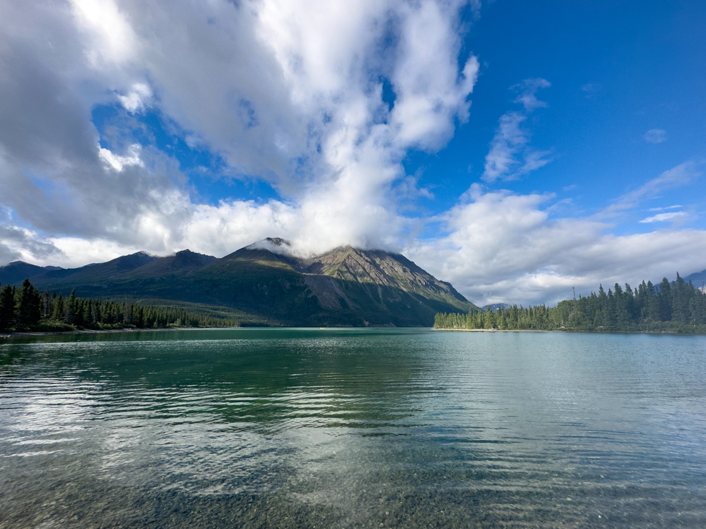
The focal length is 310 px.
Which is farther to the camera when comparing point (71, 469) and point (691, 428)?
point (691, 428)

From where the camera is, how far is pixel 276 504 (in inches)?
543

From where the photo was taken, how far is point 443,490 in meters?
15.2

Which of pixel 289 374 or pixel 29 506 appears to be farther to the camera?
pixel 289 374

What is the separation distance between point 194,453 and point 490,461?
18.2 meters

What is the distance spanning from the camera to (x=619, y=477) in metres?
17.0

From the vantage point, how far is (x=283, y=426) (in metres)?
25.2

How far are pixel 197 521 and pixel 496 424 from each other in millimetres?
23020

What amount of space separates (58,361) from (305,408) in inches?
2383

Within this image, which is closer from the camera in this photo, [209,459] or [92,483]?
[92,483]

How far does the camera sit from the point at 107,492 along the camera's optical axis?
14.8 metres

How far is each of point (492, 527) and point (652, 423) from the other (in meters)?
25.0

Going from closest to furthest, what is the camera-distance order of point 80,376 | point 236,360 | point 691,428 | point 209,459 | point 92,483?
point 92,483, point 209,459, point 691,428, point 80,376, point 236,360

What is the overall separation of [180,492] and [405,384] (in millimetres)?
33801

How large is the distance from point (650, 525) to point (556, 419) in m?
16.4

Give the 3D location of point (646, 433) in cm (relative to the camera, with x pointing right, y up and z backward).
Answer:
(2286, -1319, -2427)

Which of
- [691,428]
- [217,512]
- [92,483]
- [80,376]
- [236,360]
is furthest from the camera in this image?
[236,360]

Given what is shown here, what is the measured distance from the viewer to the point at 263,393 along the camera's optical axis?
37.9 m

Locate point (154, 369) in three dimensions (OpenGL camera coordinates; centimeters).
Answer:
(-3573, -1895, -5612)

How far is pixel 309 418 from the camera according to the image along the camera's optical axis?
2742 centimetres

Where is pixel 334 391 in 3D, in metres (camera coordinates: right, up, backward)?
(-2.32, -16.16, -39.56)

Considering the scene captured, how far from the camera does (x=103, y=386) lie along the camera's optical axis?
4053 centimetres

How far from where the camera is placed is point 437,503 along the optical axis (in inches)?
556
